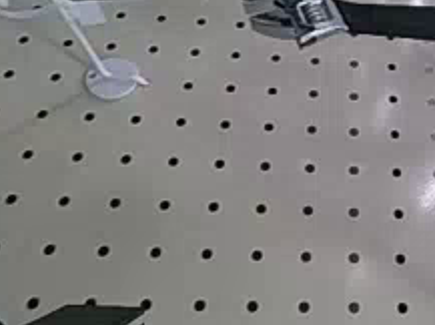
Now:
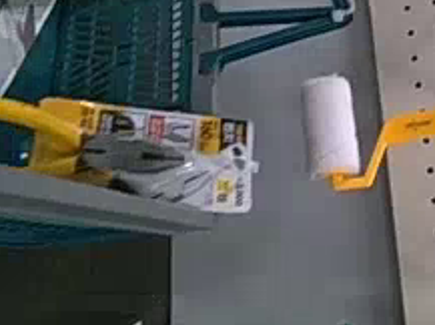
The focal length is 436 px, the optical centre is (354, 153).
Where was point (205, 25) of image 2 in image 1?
out of view
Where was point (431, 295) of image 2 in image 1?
out of view
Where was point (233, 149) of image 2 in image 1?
out of view
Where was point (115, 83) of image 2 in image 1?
out of view
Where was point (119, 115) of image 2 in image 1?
out of view
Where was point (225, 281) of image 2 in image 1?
out of view
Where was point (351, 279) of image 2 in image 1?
out of view
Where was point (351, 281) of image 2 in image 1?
out of view
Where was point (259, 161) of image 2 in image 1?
out of view
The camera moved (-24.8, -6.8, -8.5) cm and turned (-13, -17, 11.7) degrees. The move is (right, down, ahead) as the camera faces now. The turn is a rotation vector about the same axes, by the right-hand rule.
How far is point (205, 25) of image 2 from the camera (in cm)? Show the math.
Same point in image 1: out of view, so can't triangulate
Depth ≈ 34.1 cm
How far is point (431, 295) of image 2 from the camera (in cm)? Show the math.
Same point in image 1: out of view, so can't triangulate
Depth ≈ 38.8 cm
